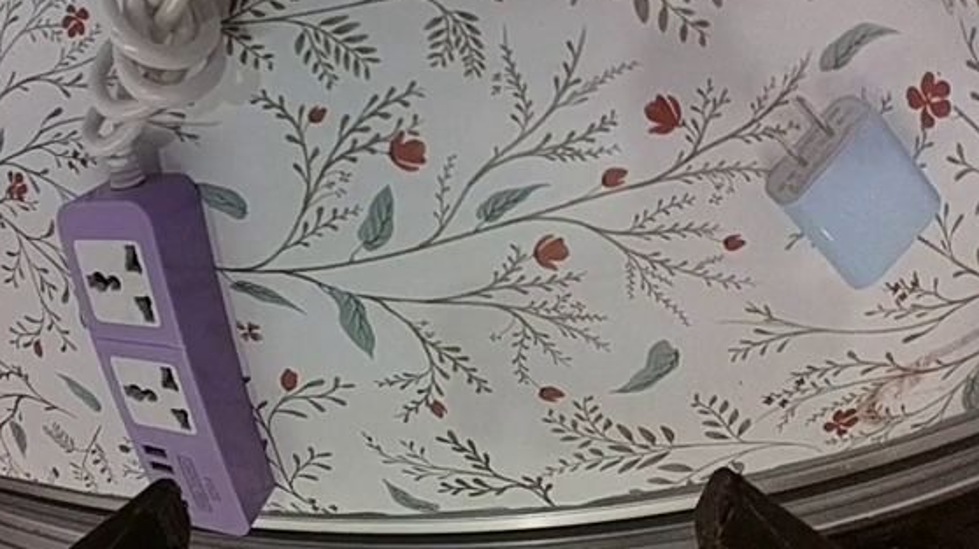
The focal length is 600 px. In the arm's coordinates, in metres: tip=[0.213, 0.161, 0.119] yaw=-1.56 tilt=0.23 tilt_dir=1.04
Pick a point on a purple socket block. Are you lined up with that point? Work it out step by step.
Purple socket block: pixel (213, 456)
Going straight down, the gripper lands at: (504, 263)
Error right in the image ≈ -0.109 m
Error up in the image ≈ -0.080 m
Image right, in the arm's axes = (cos(yaw), sin(yaw)) = (cos(-1.56), sin(-1.56)) = (0.011, -1.000)
Image up, in the arm's axes = (-sin(yaw), cos(yaw)) = (1.000, 0.011)
Move = error right * image right + error up * image up = -0.109 * (0.011, -1.000) + (-0.080) * (1.000, 0.011) = (-0.081, 0.108) m
Goal = tip + move = (0.213, 0.161) + (-0.081, 0.108) = (0.132, 0.269) m
Length of the move = sqrt((-0.081)^2 + 0.108^2) = 0.135 m
Lined up (within 0.02 m)? 0.135 >= 0.02, so no
